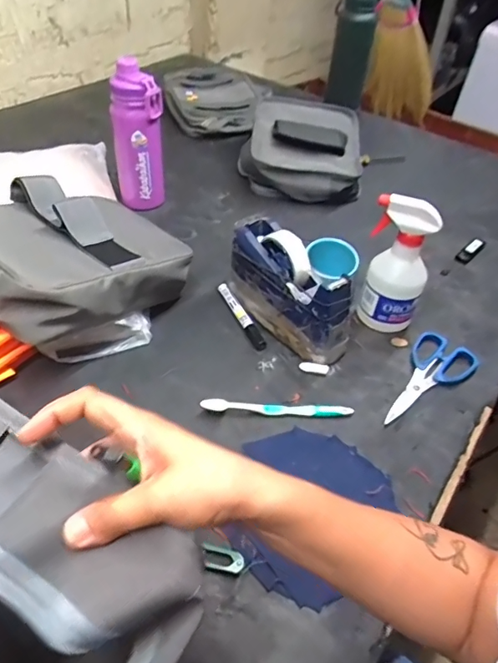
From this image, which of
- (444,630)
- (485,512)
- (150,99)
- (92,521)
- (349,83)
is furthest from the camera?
(485,512)

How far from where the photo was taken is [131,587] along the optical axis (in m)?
0.263

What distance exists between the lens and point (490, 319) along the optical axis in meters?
0.707

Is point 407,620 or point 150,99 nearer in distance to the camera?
point 407,620

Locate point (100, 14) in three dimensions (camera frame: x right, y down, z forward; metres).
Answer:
(-0.388, -0.829, 1.261)

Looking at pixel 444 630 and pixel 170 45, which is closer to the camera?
pixel 444 630

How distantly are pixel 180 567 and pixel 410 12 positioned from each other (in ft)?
6.442

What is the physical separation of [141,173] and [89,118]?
0.438 m

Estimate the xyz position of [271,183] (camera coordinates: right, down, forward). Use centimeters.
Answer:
(4.4, -28.5, 92.8)

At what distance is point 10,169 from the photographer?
871mm

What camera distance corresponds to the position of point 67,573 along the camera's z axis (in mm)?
260

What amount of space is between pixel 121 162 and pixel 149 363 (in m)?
0.402

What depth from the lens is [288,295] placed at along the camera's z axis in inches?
24.31

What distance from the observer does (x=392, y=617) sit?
1.071 feet

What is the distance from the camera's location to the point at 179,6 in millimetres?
1443

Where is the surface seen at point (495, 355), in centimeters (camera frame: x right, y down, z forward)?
(34.6, 3.3, 67.6)

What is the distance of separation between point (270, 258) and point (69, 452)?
16.19 inches

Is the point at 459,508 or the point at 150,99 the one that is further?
the point at 459,508

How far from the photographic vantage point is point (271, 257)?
0.638 meters

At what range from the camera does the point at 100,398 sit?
11.24 inches

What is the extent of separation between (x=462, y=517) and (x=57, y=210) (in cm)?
139.7

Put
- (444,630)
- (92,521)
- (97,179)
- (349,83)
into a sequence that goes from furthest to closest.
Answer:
(349,83) → (97,179) → (444,630) → (92,521)

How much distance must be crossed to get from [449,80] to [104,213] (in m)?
2.044
